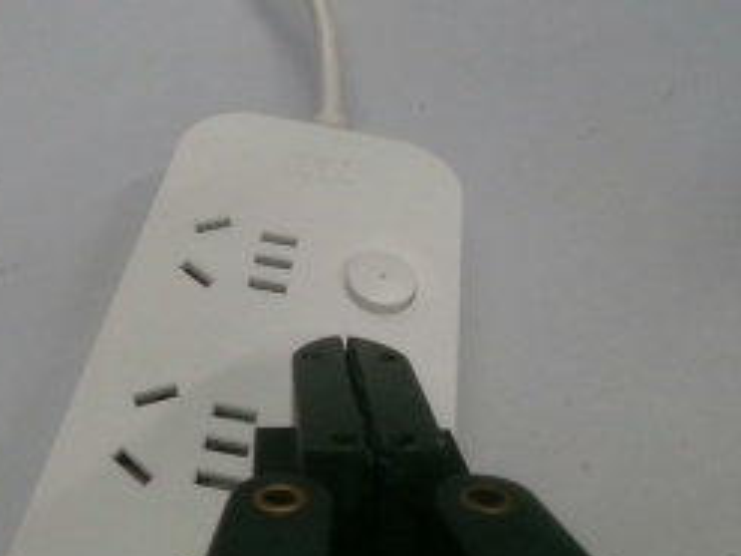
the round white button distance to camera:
5.0 in
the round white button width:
0.6 in
